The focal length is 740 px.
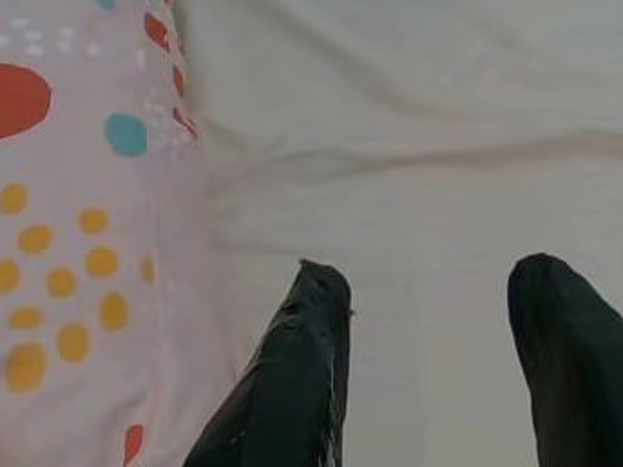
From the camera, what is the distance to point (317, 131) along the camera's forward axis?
1.704 feet

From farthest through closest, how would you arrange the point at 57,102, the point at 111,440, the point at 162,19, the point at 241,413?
the point at 162,19 → the point at 57,102 → the point at 111,440 → the point at 241,413

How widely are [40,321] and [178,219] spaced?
0.093 metres

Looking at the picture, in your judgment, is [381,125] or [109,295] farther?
[381,125]

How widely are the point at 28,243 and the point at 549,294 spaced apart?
270 mm

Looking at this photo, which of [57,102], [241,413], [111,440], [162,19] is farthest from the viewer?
[162,19]

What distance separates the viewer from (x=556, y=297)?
0.089 meters

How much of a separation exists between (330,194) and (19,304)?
0.766ft

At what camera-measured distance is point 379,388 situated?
39.9 cm

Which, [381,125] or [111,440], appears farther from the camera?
[381,125]

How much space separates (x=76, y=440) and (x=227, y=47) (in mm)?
378

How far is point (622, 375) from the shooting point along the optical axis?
7.3 centimetres

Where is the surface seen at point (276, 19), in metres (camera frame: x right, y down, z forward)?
(-0.028, -0.173, 0.602)

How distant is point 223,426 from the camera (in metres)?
0.074

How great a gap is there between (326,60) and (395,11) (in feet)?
0.256

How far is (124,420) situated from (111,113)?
6.47 inches

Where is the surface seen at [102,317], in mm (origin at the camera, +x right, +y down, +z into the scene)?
(-84, 35, 306)

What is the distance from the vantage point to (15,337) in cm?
29.0

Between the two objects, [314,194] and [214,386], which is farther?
[314,194]

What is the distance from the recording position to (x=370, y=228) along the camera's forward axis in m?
0.466

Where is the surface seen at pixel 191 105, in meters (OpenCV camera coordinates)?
(-0.088, -0.093, 0.548)

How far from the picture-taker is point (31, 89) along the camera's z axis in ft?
1.224

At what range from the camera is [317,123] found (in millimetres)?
524
